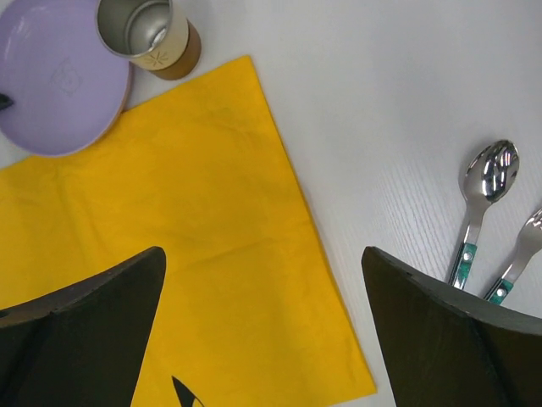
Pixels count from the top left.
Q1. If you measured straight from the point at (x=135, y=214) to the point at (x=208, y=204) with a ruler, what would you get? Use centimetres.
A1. 9.1

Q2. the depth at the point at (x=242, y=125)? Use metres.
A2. 0.356

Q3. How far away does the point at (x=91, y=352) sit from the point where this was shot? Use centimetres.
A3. 8.6

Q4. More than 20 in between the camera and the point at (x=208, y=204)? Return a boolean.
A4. False

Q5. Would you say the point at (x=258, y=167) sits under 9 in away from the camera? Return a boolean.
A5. False

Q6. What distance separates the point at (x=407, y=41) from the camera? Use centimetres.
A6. 32.2

